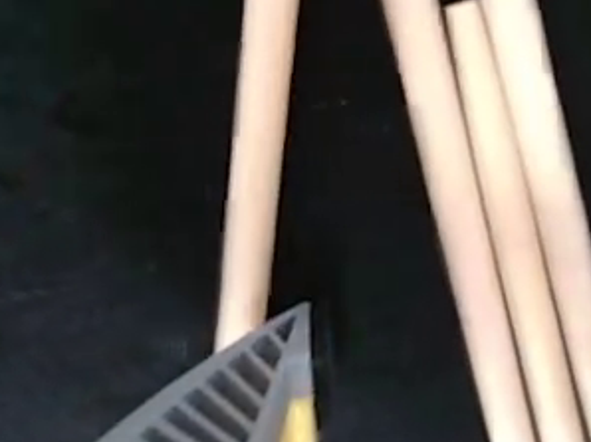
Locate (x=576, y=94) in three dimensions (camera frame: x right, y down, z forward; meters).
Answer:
(0.034, -0.015, 0.105)

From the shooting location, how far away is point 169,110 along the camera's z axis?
111mm

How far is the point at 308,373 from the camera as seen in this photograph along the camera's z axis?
113 mm

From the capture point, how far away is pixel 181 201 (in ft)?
0.379

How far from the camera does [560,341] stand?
117 millimetres

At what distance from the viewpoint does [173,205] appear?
0.116 meters

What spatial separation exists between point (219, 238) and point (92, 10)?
0.032m

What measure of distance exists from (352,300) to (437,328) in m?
0.012

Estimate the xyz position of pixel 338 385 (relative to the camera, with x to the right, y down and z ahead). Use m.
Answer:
(0.006, 0.023, 0.124)

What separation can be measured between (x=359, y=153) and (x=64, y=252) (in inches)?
1.61

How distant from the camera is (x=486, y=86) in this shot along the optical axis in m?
0.106

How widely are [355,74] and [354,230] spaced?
0.80 inches

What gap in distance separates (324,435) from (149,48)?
0.058 meters

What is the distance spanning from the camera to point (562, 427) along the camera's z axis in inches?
4.71

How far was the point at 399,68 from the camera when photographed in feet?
0.348

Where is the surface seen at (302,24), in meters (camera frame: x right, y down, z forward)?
(0.001, -0.023, 0.106)

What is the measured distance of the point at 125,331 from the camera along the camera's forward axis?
4.88 inches

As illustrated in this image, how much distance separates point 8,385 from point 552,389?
7.4cm
